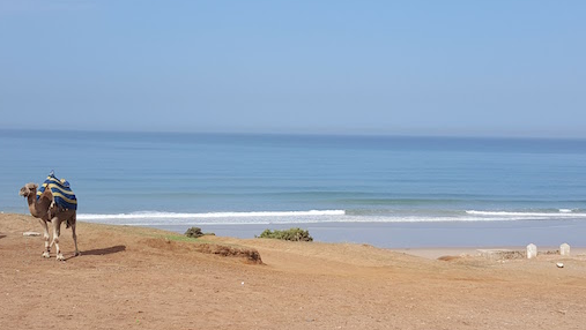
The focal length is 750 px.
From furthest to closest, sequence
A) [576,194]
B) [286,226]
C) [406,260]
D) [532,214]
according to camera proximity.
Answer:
[576,194] > [532,214] > [286,226] > [406,260]

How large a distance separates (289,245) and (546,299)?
8629 mm

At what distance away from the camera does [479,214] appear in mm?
44941

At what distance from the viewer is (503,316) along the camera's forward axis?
37.2 ft

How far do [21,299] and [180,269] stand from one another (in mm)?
3247

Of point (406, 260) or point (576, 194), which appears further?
point (576, 194)

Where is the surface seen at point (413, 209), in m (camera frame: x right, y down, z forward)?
(7.45, 2.76, 46.61)

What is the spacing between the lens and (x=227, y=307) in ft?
35.6

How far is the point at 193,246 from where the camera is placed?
15.8 metres

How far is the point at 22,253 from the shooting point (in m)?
14.0

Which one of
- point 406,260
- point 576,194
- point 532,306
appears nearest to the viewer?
point 532,306

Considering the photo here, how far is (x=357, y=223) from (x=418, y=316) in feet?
95.4

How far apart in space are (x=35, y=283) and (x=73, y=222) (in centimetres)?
249

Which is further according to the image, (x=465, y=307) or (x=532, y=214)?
(x=532, y=214)

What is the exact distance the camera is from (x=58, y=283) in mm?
11623

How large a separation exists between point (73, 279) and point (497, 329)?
6.53 metres

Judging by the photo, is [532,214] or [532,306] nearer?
[532,306]

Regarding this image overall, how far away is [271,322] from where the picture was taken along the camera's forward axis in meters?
10.2

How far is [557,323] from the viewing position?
11.1 m

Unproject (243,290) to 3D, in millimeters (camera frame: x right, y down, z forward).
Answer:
(-800, 2016, 12037)

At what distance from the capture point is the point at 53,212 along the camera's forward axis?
13316 millimetres

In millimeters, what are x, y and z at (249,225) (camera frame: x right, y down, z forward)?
(-2215, 3055, 37661)

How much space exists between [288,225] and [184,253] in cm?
2271
